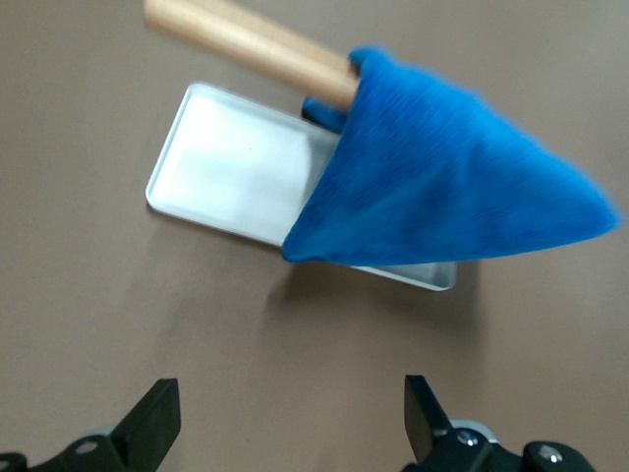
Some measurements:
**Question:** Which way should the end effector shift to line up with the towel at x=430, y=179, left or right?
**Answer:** It's right for the towel at x=430, y=179.

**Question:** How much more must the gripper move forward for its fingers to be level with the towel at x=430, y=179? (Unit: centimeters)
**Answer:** 2.8 cm along the approach axis.

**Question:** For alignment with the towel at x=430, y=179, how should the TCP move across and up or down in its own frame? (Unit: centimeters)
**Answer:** Move the gripper 6.5 cm right and 9.0 cm up.

